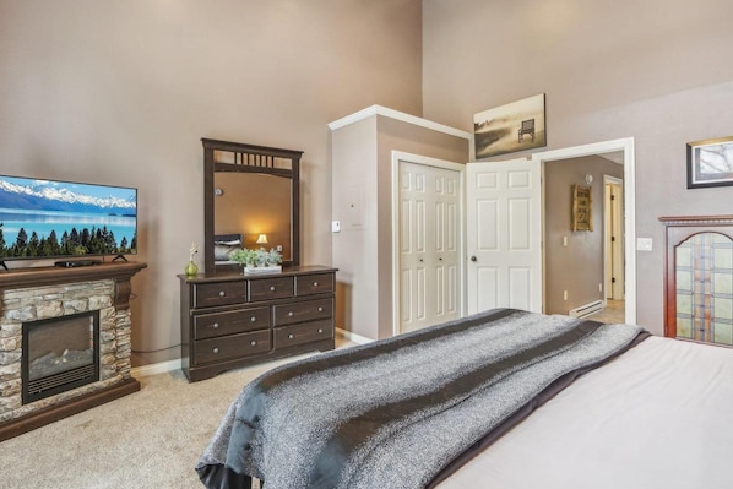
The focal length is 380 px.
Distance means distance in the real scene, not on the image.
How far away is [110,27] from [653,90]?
4.63 metres

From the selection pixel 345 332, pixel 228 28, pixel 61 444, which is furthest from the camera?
pixel 345 332

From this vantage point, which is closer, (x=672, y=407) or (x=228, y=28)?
(x=672, y=407)

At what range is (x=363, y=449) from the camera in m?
0.87

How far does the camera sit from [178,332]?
340cm

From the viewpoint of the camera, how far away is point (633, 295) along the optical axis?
344 cm

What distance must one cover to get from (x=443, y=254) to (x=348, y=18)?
3.07 m

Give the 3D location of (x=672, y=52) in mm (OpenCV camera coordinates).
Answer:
(2633, -1659, 3214)

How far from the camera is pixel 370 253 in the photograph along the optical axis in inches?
155

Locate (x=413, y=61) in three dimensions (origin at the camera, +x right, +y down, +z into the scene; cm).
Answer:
(66, -257, 525)

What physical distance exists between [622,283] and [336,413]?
7.04 meters

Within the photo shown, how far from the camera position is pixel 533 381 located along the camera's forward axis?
121 centimetres

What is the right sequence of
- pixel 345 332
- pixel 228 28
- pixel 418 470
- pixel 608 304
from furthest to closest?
1. pixel 608 304
2. pixel 345 332
3. pixel 228 28
4. pixel 418 470

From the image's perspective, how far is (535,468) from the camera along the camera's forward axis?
0.81m

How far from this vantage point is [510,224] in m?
4.20

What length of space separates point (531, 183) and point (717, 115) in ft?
5.02

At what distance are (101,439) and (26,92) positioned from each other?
2.44 meters

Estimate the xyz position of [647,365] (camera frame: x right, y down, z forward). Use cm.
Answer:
(108, 47, 146)

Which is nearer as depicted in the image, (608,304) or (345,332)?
(345,332)

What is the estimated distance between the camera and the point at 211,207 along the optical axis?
11.4ft

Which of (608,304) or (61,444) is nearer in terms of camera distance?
(61,444)

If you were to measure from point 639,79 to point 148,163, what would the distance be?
4412 millimetres

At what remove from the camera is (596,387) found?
1237 millimetres
